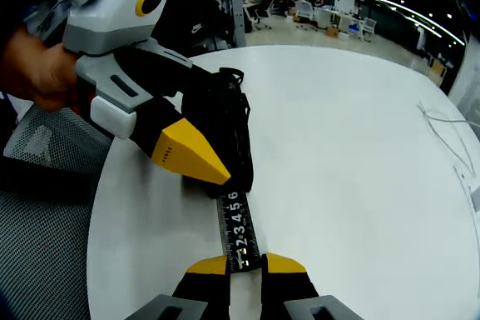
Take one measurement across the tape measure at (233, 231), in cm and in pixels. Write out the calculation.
Actual span ≈ 2.5 cm
Edges: (221, 235), (253, 227)
Span in the image = √((253 - 221)² + (235 - 227)²) = 33 px
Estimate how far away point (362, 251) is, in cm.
11.7
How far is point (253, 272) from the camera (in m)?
0.119
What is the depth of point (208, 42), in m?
0.757
